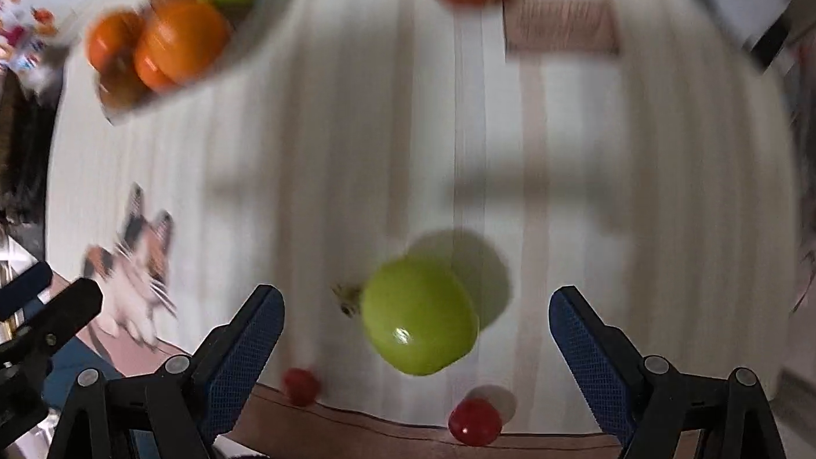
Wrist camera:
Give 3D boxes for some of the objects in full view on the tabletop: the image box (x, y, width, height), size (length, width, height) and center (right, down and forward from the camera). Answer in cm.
- small red ball: [448, 398, 55, 48], [2.8, 2.3, 2.8], [3.7, 10.6, 17.9] cm
- small red ball: [282, 368, 39, 39], [2.7, 1.9, 2.1], [-6.8, 10.4, 21.5] cm

